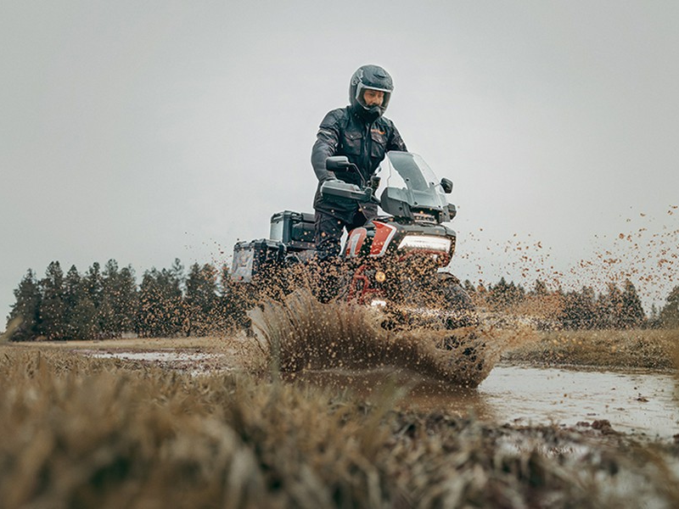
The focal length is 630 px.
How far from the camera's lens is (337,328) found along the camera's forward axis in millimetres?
5771

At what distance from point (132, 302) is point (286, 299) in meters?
43.1

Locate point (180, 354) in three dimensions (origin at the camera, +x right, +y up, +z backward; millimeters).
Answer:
(-3089, -1937, -12258)

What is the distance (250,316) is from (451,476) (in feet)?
17.0

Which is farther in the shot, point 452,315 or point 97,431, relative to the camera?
point 452,315

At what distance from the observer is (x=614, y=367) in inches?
290

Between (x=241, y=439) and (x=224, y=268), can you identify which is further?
(x=224, y=268)

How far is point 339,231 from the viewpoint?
23.5ft

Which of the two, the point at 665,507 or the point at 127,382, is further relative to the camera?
the point at 127,382

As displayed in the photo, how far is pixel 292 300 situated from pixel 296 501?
4.90 metres

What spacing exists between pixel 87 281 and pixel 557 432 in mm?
49305

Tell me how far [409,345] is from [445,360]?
349 mm

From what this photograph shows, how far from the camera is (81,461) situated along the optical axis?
118cm

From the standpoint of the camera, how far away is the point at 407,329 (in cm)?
541

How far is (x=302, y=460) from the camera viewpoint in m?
1.44

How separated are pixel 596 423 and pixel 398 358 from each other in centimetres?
275

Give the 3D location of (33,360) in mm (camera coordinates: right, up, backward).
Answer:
(-2430, -846, -5039)

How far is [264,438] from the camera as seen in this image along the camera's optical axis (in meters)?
1.64

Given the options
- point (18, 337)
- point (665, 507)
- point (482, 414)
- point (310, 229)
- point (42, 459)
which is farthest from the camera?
point (18, 337)

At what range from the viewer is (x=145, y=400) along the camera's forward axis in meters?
2.28

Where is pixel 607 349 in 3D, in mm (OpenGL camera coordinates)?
(3549, -1265, -8237)

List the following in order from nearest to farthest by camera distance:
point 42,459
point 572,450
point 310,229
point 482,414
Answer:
point 42,459 < point 572,450 < point 482,414 < point 310,229

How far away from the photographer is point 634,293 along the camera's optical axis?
12.5 m
